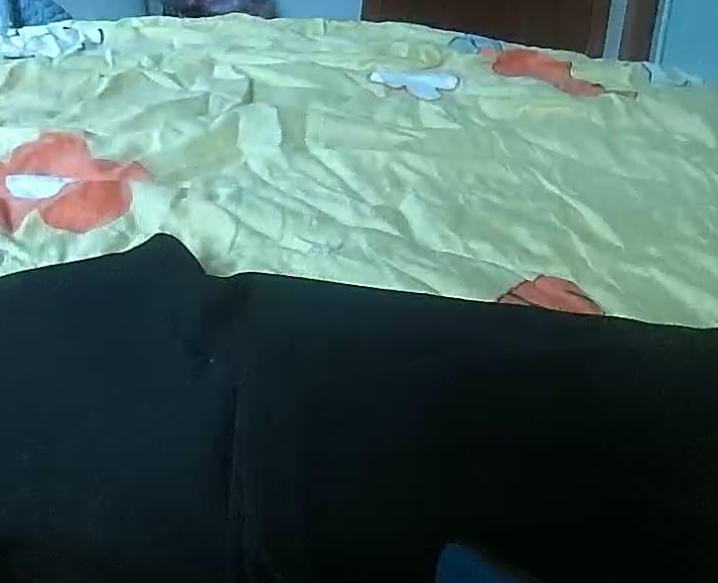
- what is distance of the surface at (111, 377) to the camera
Tell me briefly.
- 18 cm or so.
- Tell me: the surface at (332, 16) or the surface at (445, 257), which is nearer the camera? Tell me briefly.
- The surface at (445, 257).
- What is the distance between the camera and the surface at (12, 107)? Tell me briefly.
- 39 cm.
